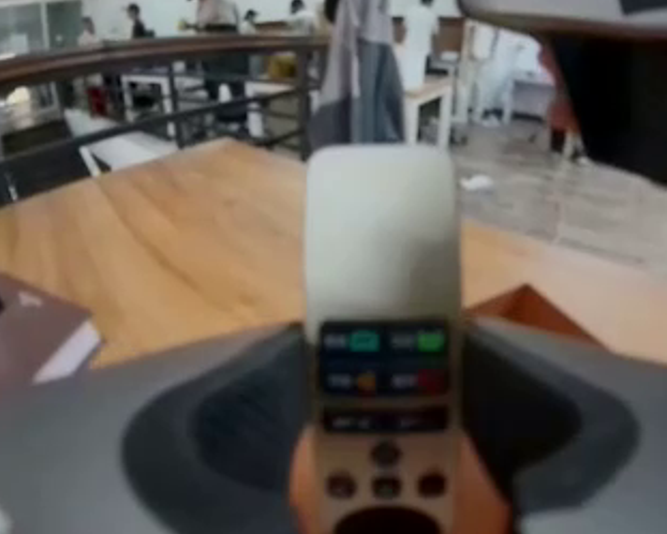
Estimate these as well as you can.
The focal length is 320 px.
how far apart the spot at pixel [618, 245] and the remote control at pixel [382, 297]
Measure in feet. The 3D distance between the spot at pixel [618, 245] and the remote control at pixel [382, 297] comes to 7.2 ft.
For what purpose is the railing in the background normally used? It is normally used to keep people from falling or crossing over an edge.
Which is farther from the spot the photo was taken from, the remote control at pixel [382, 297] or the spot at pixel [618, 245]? Ranking the remote control at pixel [382, 297] and the spot at pixel [618, 245] by depth, the farther comes out as the spot at pixel [618, 245].
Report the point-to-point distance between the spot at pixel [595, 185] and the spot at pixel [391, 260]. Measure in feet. As the crow flies, the spot at pixel [595, 185] to the spot at pixel [391, 260] is 9.6 ft.
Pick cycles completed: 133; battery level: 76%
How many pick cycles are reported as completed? 133 pick cycles
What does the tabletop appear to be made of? Light brown wood
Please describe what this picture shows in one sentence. A pale handheld device with a dark panel of coloured symbols and several round buttons is held upright between dark gripper fingers above a table, with a railing and several people in a blurred room behind it.
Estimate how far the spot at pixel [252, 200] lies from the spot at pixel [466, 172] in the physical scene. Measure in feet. The distance of the spot at pixel [466, 172] from the spot at pixel [252, 200] is about 7.8 ft.
